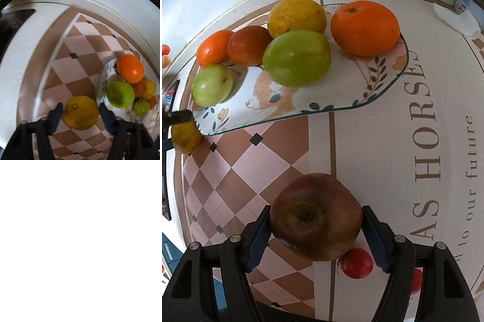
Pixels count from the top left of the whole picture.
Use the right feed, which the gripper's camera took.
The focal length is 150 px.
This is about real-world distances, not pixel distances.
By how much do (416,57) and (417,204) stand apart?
158mm

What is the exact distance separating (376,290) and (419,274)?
0.173 ft

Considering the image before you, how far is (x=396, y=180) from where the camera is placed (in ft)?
0.405

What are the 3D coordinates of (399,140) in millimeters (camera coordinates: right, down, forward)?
(68, -18, 124)

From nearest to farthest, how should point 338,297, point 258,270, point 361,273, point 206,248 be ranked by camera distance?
point 206,248
point 361,273
point 338,297
point 258,270

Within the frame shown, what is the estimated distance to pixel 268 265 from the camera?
15.1 cm

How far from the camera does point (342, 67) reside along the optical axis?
13.0 centimetres

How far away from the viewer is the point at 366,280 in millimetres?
123

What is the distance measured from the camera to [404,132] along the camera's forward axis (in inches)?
4.84

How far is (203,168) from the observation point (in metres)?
0.183

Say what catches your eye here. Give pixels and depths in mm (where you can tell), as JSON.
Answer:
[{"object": "patterned plate", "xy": [307, 98], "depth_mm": 131}, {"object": "crumpled tissue", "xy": [460, 21]}, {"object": "dark red apple", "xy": [315, 217], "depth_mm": 80}]

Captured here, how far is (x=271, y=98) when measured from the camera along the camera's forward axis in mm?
146

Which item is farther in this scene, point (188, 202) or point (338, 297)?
point (188, 202)

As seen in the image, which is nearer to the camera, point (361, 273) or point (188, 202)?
point (361, 273)

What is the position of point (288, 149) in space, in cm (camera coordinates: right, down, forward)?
(-3.4, -1.1, 14.8)

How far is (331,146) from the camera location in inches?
5.45

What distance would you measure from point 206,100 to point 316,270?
9.19 inches

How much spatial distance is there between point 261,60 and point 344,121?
11.9 cm
